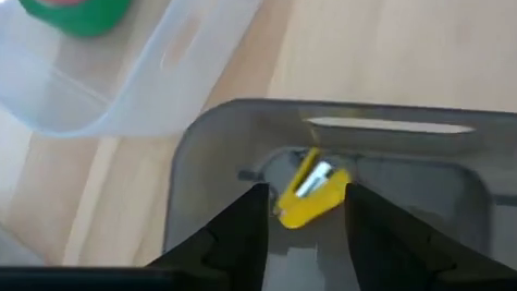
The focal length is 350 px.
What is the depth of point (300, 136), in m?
0.18
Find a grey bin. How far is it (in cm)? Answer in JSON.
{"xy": [507, 182], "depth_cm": 17.4}
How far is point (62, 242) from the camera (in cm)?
21.1
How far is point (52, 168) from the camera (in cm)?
21.8
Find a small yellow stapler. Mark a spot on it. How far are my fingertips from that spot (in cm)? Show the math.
Where the fingertips would meet: at (305, 199), depth ≈ 11.0 cm
Small yellow stapler: at (315, 193), depth ≈ 17.4 cm
Forward = object depth − fingertip depth = 17.4 − 11.0 = 6.4 cm
Right of the fingertips ≈ 1.1 cm
Down from the fingertips ≈ 0.8 cm
Straight-line distance = √(forward² + right² + down²) = √(6.4² + 1.1² + 0.8²) = 6.5 cm
